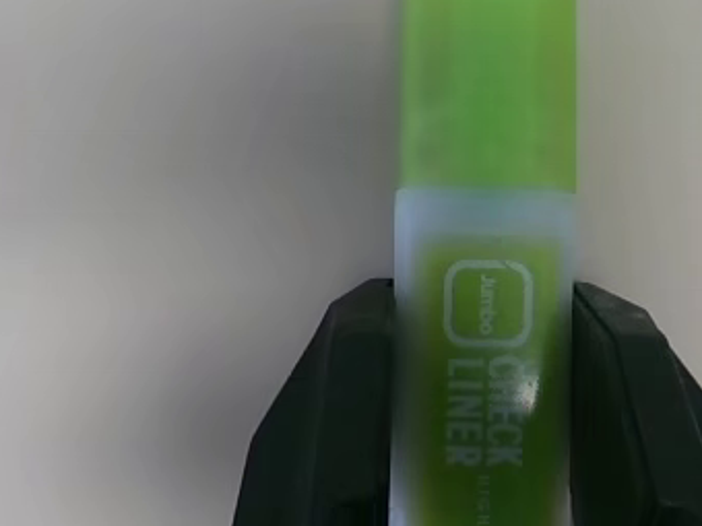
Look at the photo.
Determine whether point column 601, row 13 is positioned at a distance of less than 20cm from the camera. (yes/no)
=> yes
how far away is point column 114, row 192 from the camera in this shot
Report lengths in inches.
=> Close to 5.0in.
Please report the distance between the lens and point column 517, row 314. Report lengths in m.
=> Estimated at 0.105m.
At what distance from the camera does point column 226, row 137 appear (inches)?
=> Close to 5.0in.
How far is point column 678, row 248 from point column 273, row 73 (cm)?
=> It's about 6.7cm.
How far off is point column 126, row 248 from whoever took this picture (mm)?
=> Maybe 126mm.
